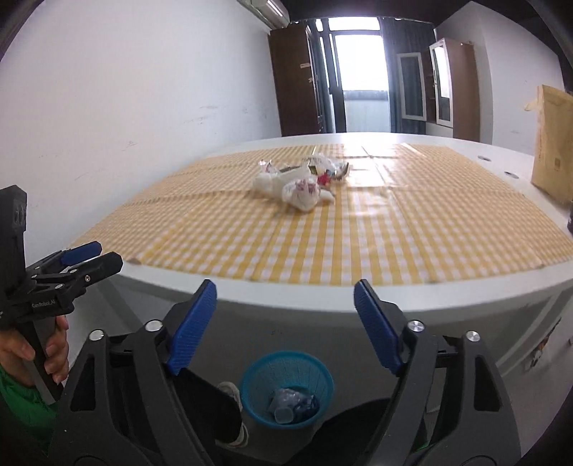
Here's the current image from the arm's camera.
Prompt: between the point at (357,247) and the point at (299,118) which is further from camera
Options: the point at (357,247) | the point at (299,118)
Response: the point at (299,118)

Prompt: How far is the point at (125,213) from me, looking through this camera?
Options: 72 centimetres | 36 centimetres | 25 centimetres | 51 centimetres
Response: 51 centimetres

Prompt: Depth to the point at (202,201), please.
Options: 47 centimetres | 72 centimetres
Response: 47 centimetres

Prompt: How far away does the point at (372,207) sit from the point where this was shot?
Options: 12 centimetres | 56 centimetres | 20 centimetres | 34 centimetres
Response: 34 centimetres

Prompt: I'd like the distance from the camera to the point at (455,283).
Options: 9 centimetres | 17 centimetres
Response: 17 centimetres

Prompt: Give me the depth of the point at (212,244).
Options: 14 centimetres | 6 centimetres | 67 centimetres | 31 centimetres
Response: 31 centimetres

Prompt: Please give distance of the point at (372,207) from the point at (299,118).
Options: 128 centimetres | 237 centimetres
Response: 237 centimetres

